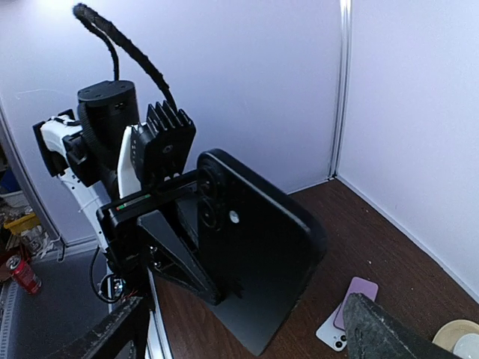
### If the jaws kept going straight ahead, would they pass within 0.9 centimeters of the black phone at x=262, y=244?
no

